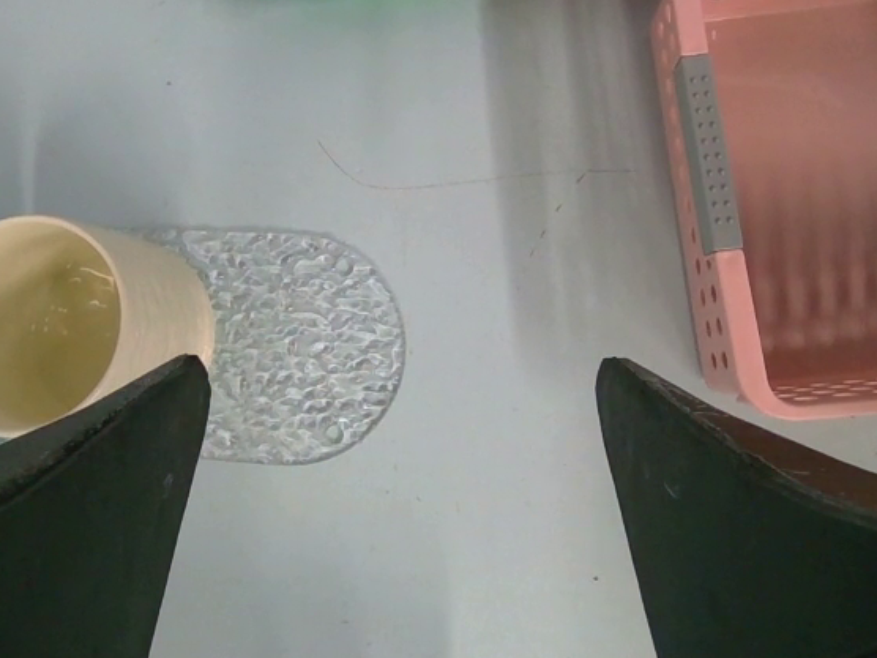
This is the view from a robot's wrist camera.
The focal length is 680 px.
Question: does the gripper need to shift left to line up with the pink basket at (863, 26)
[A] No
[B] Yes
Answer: A

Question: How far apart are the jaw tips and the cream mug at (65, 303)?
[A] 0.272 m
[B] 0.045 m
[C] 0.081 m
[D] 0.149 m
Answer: A

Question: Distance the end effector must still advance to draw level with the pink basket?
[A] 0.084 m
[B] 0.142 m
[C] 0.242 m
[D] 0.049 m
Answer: C

